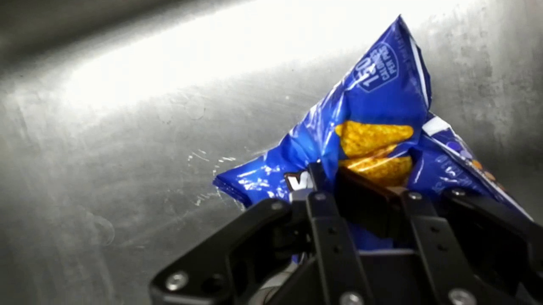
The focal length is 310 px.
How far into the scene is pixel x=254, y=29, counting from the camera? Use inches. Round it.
Roughly 8 inches from the viewpoint.
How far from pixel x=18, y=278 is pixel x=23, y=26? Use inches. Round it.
Straight line: 8 inches.
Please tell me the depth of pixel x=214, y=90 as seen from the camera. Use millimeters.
209 millimeters from the camera.
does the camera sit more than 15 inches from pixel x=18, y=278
no
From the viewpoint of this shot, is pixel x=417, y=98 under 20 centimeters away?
yes
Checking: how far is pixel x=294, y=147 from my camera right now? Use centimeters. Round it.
16 centimeters or so.
